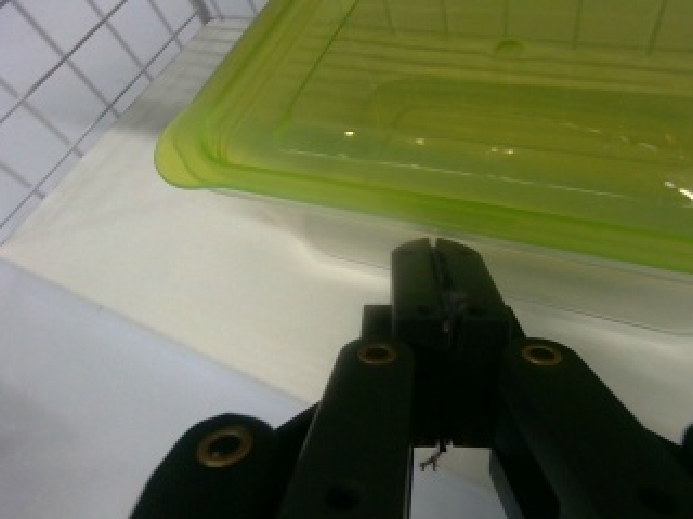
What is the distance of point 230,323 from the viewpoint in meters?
0.150

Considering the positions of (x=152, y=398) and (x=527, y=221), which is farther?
(x=152, y=398)

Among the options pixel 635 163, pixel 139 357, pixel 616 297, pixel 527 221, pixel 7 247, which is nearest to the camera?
pixel 527 221

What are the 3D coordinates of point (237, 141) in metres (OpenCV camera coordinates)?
(-0.026, -0.029, 0.118)

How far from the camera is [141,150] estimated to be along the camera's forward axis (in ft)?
0.686

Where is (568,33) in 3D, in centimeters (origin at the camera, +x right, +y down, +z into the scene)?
(8.5, -8.6, 17.2)

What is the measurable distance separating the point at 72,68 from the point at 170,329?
0.135 m

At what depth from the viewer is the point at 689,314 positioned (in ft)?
0.341

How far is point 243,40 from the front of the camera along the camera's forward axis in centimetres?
14.0

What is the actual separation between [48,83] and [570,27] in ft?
0.927

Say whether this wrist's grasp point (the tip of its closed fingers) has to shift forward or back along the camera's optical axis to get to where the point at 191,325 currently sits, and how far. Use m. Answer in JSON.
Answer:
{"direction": "forward", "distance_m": 0.042}

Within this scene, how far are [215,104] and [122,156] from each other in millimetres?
106

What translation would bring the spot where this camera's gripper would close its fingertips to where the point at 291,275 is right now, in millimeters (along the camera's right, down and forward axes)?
(-35, -1, 41)

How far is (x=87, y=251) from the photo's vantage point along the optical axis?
185 millimetres

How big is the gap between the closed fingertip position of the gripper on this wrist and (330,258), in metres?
0.047

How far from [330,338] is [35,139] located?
0.714 ft

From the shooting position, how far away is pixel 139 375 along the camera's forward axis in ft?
0.542

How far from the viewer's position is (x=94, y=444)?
0.513ft

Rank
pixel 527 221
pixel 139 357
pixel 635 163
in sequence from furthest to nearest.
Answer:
pixel 139 357 → pixel 635 163 → pixel 527 221

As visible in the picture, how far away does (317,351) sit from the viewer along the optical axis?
0.136 metres

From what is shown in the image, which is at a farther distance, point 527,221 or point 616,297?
point 616,297

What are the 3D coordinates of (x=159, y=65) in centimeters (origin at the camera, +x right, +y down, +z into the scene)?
(-9.3, -9.7, 24.3)

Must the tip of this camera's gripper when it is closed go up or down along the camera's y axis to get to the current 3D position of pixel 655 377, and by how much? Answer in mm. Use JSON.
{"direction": "down", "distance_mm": 22}

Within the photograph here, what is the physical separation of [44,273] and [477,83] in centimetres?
17.9

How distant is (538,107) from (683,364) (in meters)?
0.099

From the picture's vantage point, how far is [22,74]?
305 millimetres

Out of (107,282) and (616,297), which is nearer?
(616,297)
